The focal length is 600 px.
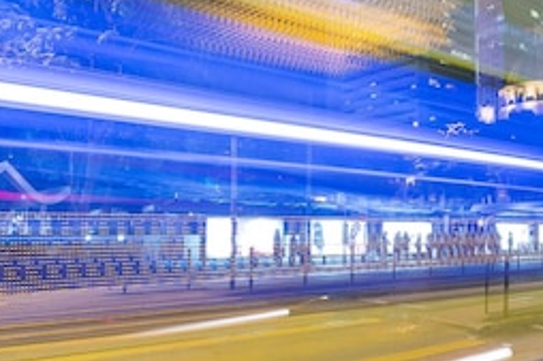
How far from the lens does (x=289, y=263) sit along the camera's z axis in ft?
62.0

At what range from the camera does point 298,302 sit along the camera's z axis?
14.2 meters

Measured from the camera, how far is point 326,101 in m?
18.7

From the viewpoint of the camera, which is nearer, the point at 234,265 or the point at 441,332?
the point at 441,332

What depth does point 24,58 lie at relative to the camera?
824 inches

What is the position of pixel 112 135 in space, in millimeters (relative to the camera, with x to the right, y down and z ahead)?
(-5158, -1506, 21670)

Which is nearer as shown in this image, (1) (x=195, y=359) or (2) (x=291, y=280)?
(1) (x=195, y=359)

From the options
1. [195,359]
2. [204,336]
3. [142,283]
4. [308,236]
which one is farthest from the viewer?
[308,236]

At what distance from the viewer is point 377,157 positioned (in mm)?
26484

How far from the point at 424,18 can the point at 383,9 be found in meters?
1.65

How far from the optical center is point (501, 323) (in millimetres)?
10031

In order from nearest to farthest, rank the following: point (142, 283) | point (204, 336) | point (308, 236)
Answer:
point (204, 336)
point (142, 283)
point (308, 236)

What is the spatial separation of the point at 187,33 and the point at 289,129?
4628mm

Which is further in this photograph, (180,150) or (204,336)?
(180,150)

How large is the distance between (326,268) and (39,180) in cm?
1313

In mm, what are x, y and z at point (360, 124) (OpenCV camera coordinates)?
(2729, -1651, 17630)

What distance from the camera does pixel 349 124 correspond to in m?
17.3

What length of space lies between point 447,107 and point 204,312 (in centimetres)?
1526

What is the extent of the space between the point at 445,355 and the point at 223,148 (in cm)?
1456

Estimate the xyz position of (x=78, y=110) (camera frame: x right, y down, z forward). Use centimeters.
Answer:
(-390, -147, 1356)

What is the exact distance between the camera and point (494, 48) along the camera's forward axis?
24233mm

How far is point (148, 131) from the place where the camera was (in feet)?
70.0

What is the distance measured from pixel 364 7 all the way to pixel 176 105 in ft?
29.0
